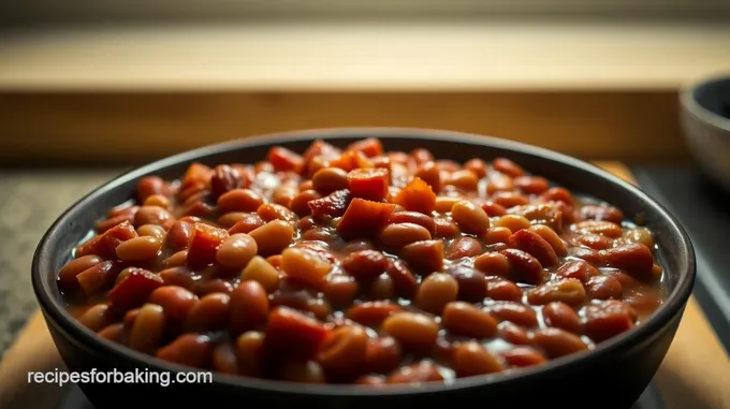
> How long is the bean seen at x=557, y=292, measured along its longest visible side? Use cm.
1.6
